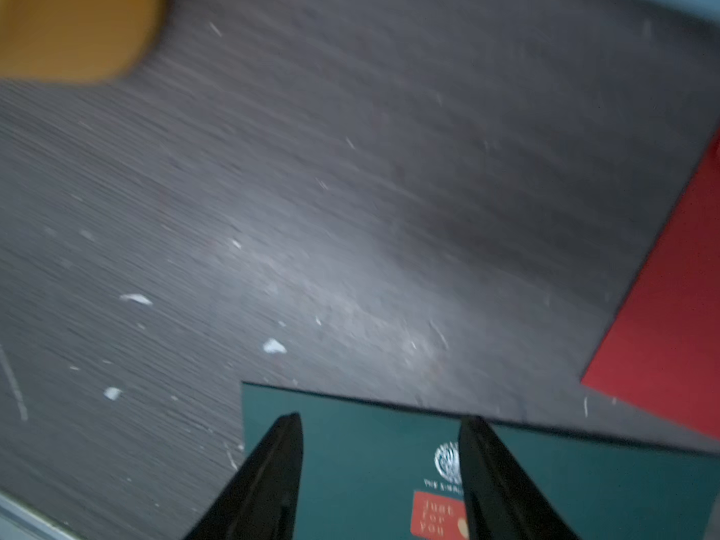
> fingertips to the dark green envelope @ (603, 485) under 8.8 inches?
yes
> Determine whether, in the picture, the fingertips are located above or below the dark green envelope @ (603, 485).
above
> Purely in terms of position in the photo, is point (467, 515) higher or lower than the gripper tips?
lower
